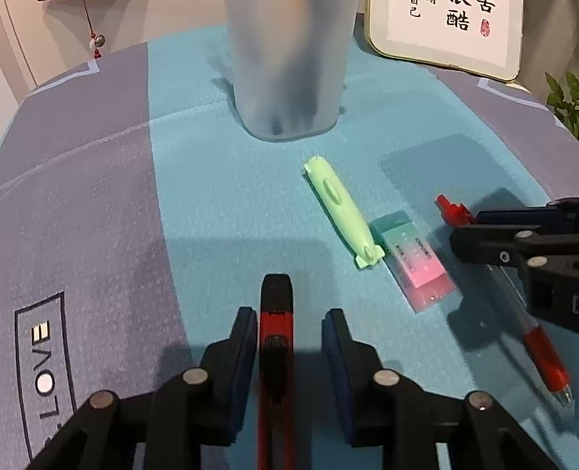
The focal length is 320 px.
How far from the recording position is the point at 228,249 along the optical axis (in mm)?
146

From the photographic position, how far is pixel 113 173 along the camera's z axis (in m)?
0.173

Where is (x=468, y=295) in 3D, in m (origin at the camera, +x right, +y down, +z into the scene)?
(0.087, 0.030, 0.133)

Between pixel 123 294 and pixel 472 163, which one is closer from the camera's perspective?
pixel 123 294

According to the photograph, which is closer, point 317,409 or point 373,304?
point 317,409

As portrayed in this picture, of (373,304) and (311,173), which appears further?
(311,173)

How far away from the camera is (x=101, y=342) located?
4.63 inches

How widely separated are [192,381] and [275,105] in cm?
14.8

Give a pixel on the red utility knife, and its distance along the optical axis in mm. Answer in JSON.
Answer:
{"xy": [276, 416], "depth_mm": 103}

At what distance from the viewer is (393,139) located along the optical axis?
194mm

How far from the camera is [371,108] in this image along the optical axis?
0.213m

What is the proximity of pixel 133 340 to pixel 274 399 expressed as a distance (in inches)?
2.60

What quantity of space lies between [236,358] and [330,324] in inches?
1.47

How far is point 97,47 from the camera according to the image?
337mm

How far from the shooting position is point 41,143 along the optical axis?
0.638 feet

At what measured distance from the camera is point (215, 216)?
15.6 centimetres

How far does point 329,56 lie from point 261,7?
0.155 ft

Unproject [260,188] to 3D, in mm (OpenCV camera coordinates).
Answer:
(-16, -25, 167)
